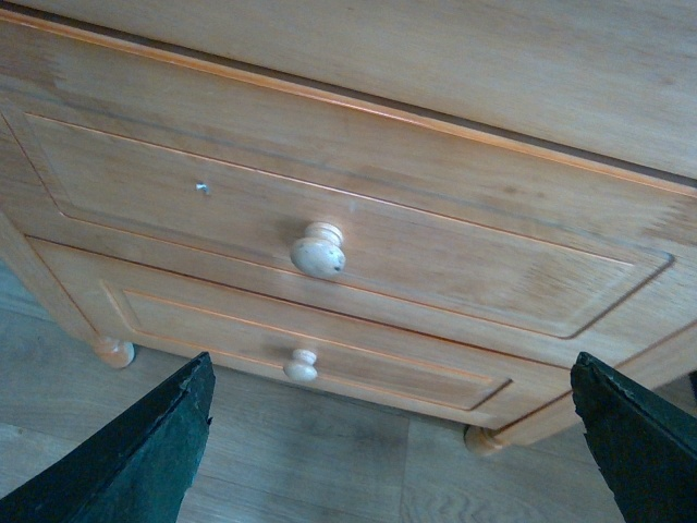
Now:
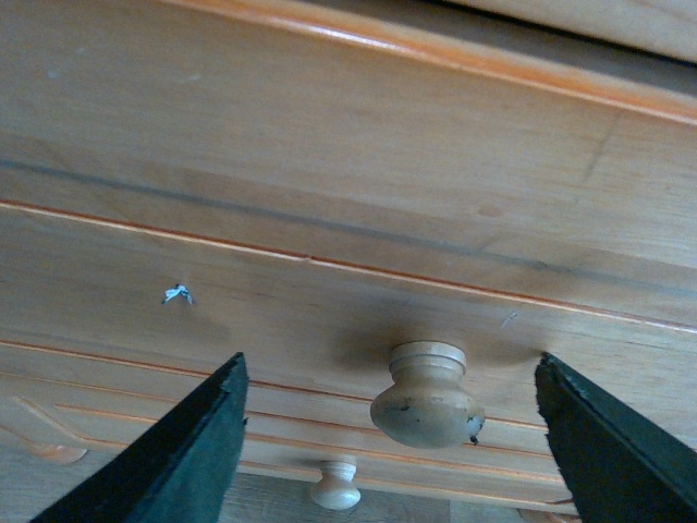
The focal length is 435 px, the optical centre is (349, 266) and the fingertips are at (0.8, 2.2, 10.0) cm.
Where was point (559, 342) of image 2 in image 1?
[380, 222]
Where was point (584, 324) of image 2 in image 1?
[386, 210]
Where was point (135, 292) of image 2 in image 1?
[182, 189]
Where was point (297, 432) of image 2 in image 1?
[273, 313]
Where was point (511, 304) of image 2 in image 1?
[349, 197]
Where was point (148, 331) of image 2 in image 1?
[187, 215]
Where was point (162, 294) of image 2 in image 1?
[195, 188]
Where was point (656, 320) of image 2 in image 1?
[415, 208]
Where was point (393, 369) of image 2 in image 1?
[305, 236]
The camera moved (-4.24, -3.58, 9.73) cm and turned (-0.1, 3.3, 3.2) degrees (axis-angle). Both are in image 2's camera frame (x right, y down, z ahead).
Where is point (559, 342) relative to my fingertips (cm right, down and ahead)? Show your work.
Match in image 1: (380, 222)
Lens distortion: small
With the camera's turn undone = (380, 222) rotated by (0.1, -3.3, -3.2) degrees = (352, 220)
Disparity in x = 352 - 559 = -207 px
Pixels from centre = 352 - 349 = 3 px
Depth = (focal length * move right - pixels from centre * move ahead) / disparity = (435 * (-4.24) - 3 * 9.73) / (-207) = (-1844.4 - 29.19) / (-207) = -1873.59 / (-207) = 9.1 cm
Right of the camera = (x - centre x) * depth / focal length = (559 - 349) * 9.1 / 435 = 4.4 cm
Down from the camera = (y - centre y) * depth / focal length = (342 - 266) * 9.1 / 435 = 1.6 cm
Offset = (right, down, depth) - fingertips = (4.4, 1.6, 9.1) - (0.8, 2.2, 10.0) = (3.6, -0.6, -0.9) cm
Between the fingers? maybe
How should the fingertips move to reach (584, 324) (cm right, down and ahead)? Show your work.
Match in image 1: (386, 210)
Lens distortion: small
With the camera's turn undone = (386, 210) rotated by (0.1, -3.3, -3.2) degrees = (358, 208)
Disparity in x = 358 - 584 = -226 px
Pixels from centre = 358 - 349 = 9 px
Depth = (focal length * move right - pixels from centre * move ahead) / disparity = (435 * (-4.24) - 9 * 9.73) / (-226) = (-1844.4 - 87.57) / (-226) = -1931.97 / (-226) = 8.5 cm
Right of the camera = (x - centre x) * depth / focal length = (584 - 349) * 8.5 / 435 = 4.6 cm
Down from the camera = (y - centre y) * depth / focal length = (324 - 266) * 8.5 / 435 = 1.1 cm
Offset = (right, down, depth) - fingertips = (4.6, 1.1, 8.5) - (0.8, 2.2, 10.0) = (3.8, -1.1, -1.5) cm
Between the fingers? maybe
